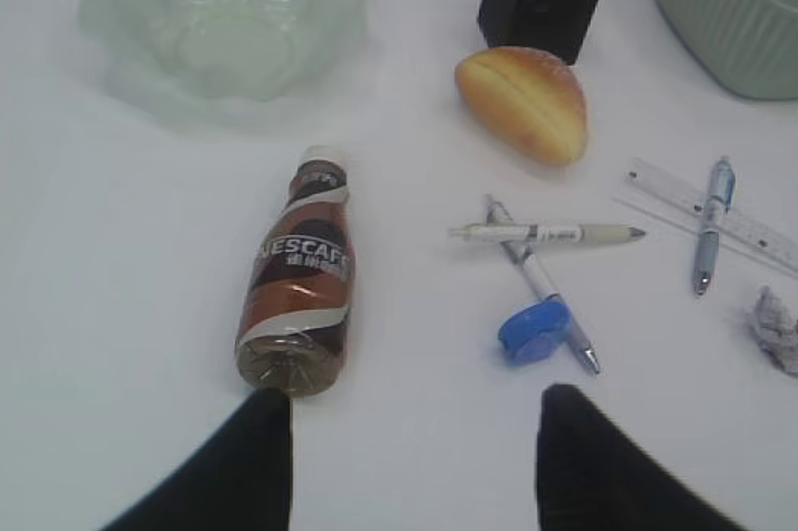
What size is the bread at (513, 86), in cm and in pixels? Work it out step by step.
True span: about 10.5 cm
Edge pixels: (471, 56), (587, 139)
Span in the image = sqrt((587 - 471)^2 + (139 - 56)^2) = 143 px
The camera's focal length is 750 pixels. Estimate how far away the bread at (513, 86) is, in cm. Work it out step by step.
Depth = focal length * true span / span in the image = 750 * 10.5 / 143 = 55.1 cm
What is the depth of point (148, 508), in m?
0.083
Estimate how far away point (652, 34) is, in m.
0.699
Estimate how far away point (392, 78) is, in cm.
60.9
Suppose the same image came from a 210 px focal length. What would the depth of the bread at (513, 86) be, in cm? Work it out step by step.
Depth = focal length * true span / span in the image = 210 * 10.5 / 143 = 15.4 cm
